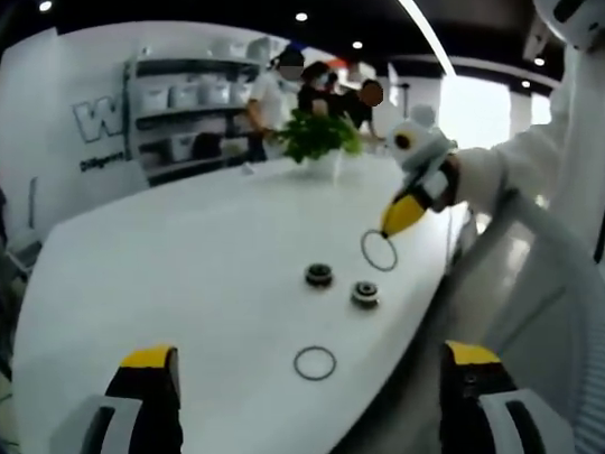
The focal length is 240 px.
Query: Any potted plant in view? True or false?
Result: true
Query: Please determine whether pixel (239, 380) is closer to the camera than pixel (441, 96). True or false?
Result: true
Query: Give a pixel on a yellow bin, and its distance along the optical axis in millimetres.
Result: yellow bin not visible
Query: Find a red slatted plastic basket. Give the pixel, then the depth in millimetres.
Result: not visible
